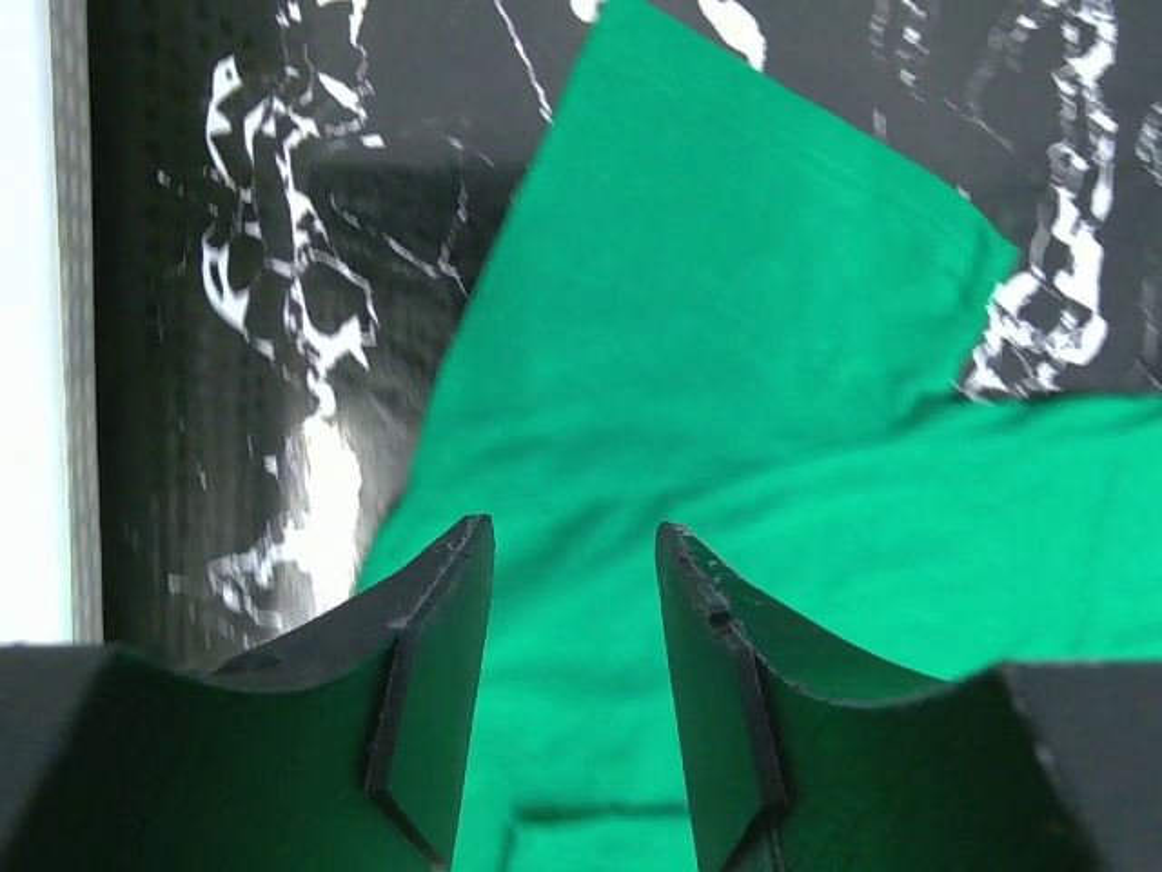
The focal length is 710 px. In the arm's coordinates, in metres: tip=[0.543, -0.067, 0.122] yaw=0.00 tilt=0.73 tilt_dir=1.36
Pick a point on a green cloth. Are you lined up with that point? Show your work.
Green cloth: at (723, 322)
Where the gripper would land if it went straight down: (525, 455)
Offset right in the image ≈ 0.069 m
Offset up in the image ≈ 0.046 m
Image right, in the arm's axes = (cos(yaw), sin(yaw)) = (cos(0.00), sin(0.00)) = (1.000, 0.000)
Image up, in the arm's axes = (-sin(yaw), cos(yaw)) = (0.000, 1.000)
Move = offset right × image right + offset up × image up = 0.069 × (1.000, 0.000) + 0.046 × (0.000, 1.000) = (0.069, 0.046) m
New position = tip + move = (0.543, -0.067) + (0.069, 0.046) = (0.612, -0.021) m
Length of the move = √(0.069² + 0.046²) = 0.083 m
Lined up (within 0.02 m)? 0.083 ≥ 0.02, so no
